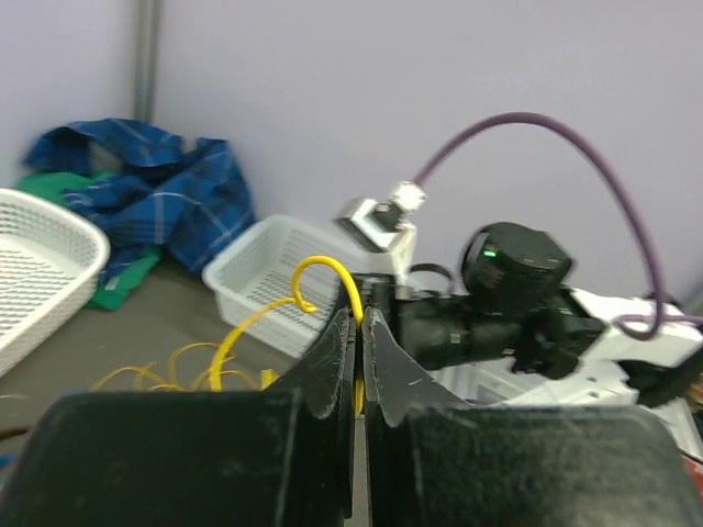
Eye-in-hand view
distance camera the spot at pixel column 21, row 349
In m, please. 0.529 m.
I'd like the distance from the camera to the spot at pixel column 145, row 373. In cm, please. 61.2 cm.
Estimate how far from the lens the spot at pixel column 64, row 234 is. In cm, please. 63.8 cm.
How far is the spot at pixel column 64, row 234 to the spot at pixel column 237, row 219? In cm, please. 26.9 cm.
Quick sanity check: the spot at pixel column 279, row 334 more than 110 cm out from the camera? No.
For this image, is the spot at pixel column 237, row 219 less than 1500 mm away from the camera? Yes.
